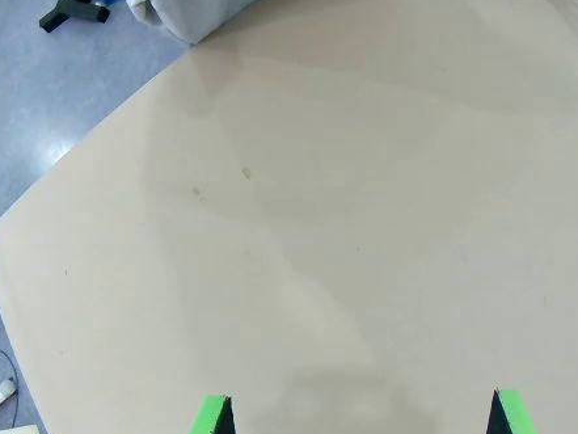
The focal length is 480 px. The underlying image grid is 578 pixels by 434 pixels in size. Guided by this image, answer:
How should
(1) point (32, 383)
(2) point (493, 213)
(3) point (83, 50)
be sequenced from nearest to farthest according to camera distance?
(2) point (493, 213) < (1) point (32, 383) < (3) point (83, 50)

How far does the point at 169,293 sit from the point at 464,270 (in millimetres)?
290

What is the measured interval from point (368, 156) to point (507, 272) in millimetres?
169

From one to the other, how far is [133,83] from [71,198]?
134.5 cm

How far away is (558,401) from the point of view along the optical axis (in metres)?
0.35

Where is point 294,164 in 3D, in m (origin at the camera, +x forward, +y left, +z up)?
(0.471, -0.005, 0.052)

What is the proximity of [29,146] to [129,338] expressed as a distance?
170.5 cm

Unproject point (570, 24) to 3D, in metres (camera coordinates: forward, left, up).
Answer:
(0.427, -0.307, 0.216)

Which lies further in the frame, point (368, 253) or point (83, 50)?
point (83, 50)

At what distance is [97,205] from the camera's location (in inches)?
20.77

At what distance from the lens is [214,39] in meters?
0.54

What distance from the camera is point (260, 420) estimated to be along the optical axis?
0.41 meters

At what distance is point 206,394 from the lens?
1.428 feet

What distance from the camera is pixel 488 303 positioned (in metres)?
0.39

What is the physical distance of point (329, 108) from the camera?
18.73 inches

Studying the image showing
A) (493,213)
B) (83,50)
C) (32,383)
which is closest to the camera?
(493,213)

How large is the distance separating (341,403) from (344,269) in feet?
0.40

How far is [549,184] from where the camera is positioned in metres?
0.40

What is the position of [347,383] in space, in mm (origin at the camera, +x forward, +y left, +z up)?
(403, -53, -148)

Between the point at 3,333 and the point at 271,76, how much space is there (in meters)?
1.69

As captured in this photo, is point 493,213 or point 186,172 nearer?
point 493,213

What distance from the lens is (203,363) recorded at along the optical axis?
17.48 inches
